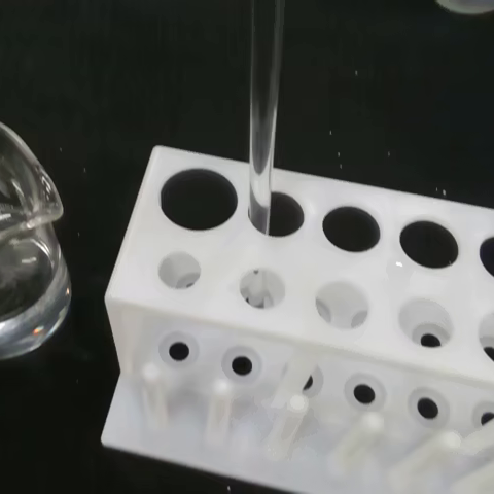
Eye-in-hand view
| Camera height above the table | 28.8 cm |
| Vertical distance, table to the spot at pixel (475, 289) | 8.8 cm |
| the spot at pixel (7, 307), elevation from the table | 4.7 cm |
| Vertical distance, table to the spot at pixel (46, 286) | 4.1 cm |
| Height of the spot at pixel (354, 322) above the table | 8.2 cm |
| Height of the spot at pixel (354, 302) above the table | 8.3 cm |
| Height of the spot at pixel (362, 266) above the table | 8.8 cm |
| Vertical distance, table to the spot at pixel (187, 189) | 7.9 cm |
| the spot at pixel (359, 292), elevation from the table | 8.8 cm |
